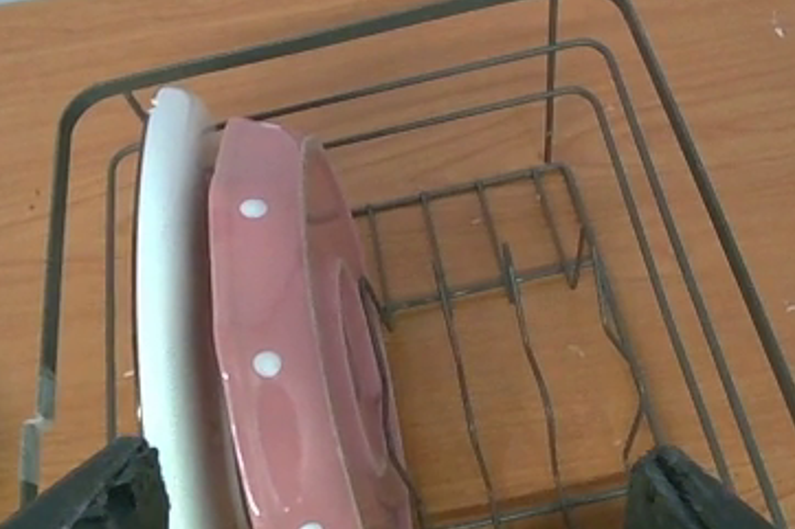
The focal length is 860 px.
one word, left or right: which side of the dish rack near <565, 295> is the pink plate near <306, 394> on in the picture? Left.
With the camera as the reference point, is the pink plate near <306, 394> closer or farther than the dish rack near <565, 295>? Closer.
